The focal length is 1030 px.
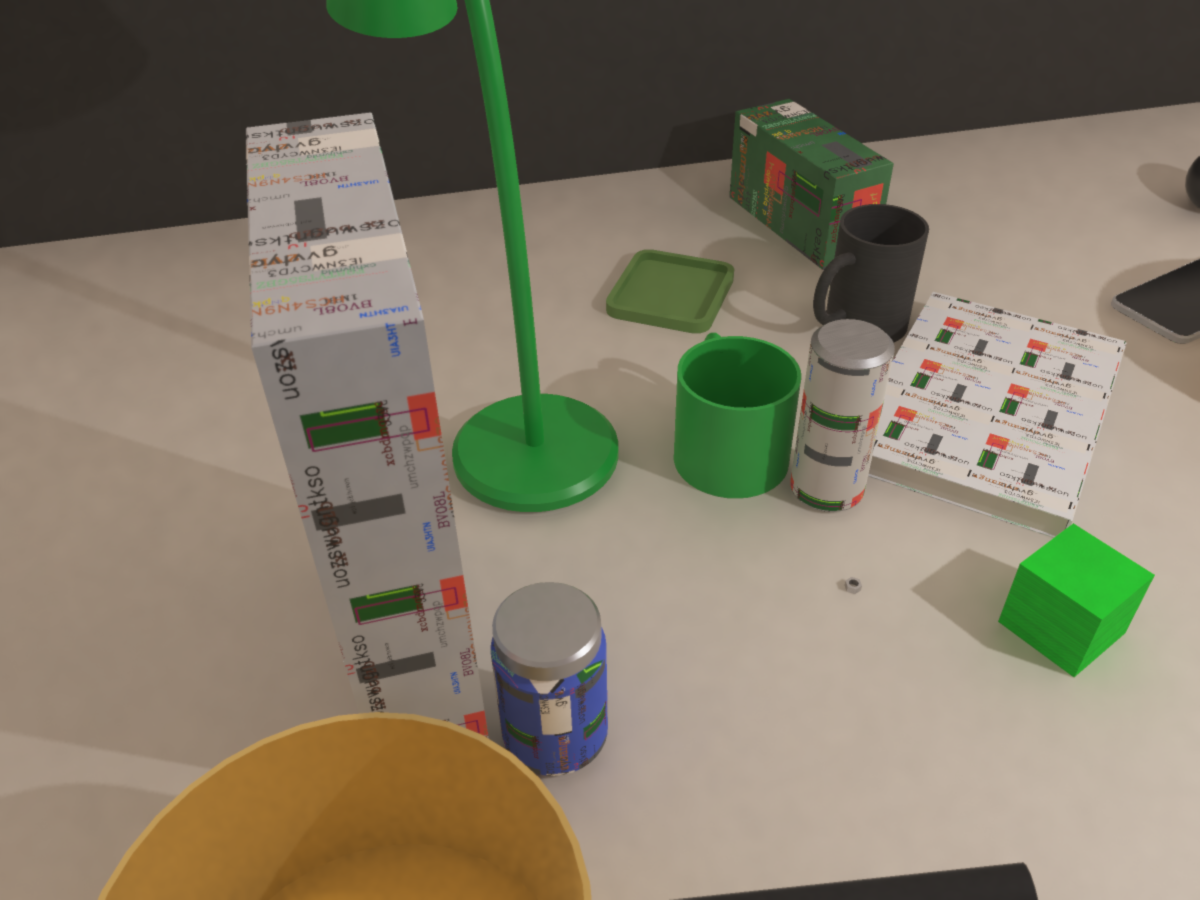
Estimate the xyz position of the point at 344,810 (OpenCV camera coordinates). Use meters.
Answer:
(-0.128, 0.181, 0.515)

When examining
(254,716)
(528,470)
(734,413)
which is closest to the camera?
(254,716)

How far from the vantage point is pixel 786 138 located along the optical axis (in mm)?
973

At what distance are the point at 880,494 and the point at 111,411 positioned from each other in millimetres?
608

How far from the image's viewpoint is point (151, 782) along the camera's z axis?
0.58 meters

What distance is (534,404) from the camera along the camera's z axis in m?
0.74

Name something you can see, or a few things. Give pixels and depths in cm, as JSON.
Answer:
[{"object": "cube", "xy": [1074, 598], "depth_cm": 59.7}, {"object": "mug", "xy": [873, 268], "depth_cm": 83.2}]

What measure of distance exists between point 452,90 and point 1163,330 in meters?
0.70

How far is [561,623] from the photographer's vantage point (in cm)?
52.8

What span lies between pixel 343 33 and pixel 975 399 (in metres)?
0.67

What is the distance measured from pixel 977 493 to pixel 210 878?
535 millimetres

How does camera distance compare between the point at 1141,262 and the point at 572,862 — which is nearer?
the point at 572,862

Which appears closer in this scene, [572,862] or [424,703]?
[572,862]

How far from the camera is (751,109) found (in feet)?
3.36

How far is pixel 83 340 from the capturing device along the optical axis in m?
0.91

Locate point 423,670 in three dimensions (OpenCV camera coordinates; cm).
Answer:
(-8.7, 10.9, 50.5)

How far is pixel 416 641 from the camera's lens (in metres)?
0.49

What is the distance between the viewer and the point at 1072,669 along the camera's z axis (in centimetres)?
61.9
